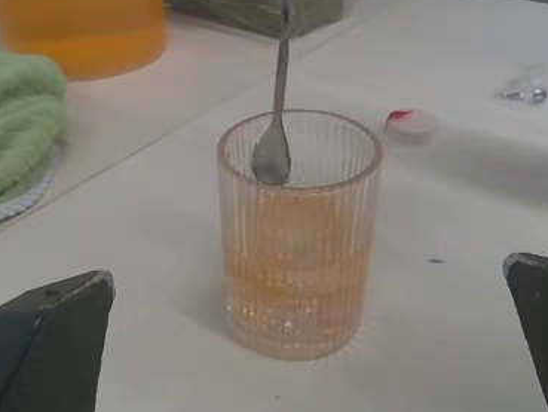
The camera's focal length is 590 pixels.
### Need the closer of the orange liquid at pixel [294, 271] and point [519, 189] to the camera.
The orange liquid at pixel [294, 271].

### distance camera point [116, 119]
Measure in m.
0.466 m.

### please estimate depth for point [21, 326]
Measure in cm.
7.2 cm.

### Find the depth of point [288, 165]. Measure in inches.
10.6 in.

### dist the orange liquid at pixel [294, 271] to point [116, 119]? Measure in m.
0.278 m.

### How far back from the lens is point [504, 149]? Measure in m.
0.420 m.

